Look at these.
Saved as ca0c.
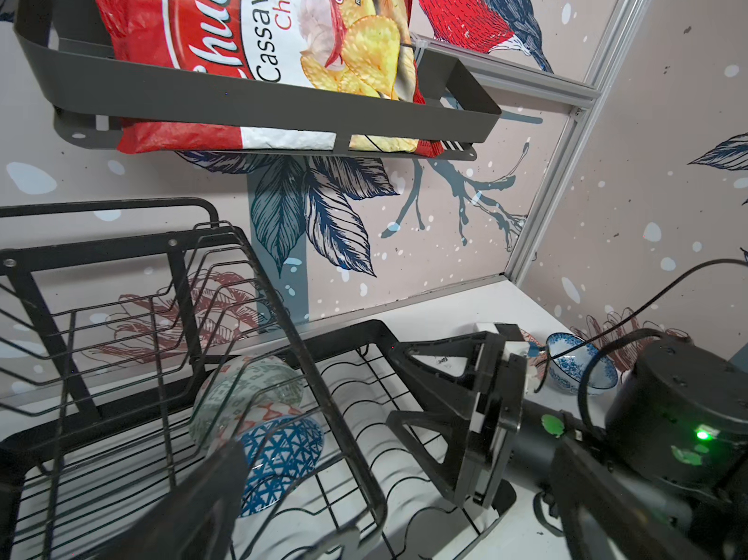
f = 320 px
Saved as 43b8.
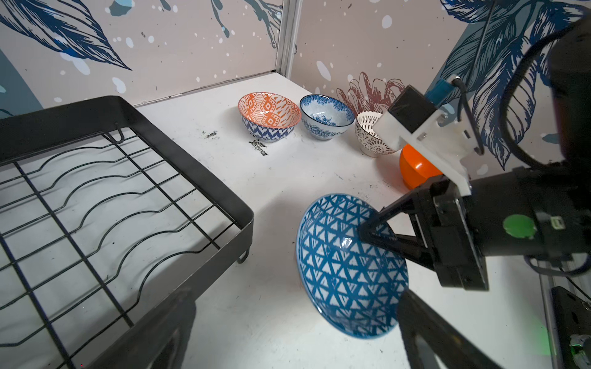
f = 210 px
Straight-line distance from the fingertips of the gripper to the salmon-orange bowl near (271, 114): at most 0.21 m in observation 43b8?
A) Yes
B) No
B
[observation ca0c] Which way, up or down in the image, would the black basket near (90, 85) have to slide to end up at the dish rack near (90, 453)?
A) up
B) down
B
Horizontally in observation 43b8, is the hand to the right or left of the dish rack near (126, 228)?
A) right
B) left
A
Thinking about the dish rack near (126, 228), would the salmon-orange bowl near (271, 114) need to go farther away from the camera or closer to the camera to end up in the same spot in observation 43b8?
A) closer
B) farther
A
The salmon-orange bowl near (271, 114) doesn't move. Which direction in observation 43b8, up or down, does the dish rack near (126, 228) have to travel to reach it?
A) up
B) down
A
